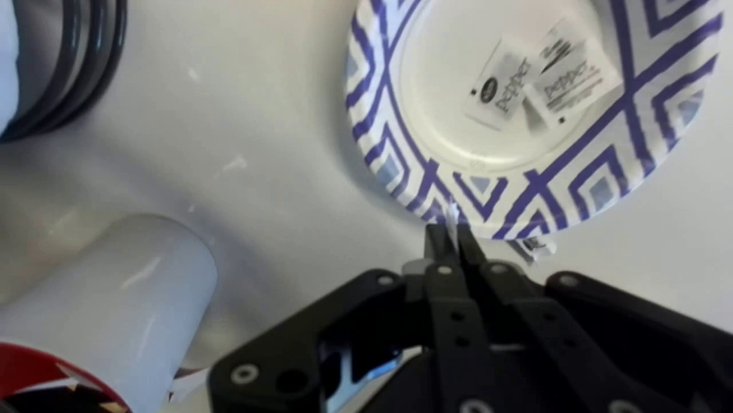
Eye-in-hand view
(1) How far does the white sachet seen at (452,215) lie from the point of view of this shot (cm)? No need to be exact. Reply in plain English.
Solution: The image puts the white sachet seen at (452,215) at a depth of 17 centimetres.
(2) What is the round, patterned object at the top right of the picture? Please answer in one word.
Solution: Plate
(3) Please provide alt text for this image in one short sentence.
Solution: A black robotic gripper reaches towards a patterned paper plate holding pepper packets.
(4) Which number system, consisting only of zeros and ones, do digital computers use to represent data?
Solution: The binary system
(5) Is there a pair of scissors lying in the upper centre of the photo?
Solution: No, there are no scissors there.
